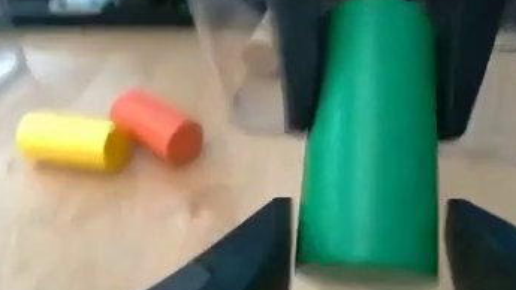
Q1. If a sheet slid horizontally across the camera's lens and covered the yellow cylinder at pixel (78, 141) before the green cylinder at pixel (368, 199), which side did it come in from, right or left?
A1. left

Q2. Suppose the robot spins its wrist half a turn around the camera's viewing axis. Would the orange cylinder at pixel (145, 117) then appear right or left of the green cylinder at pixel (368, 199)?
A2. right

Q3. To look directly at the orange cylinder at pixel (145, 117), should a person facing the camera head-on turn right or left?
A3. right

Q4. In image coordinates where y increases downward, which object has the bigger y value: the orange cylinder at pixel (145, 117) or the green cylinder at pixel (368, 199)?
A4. the green cylinder

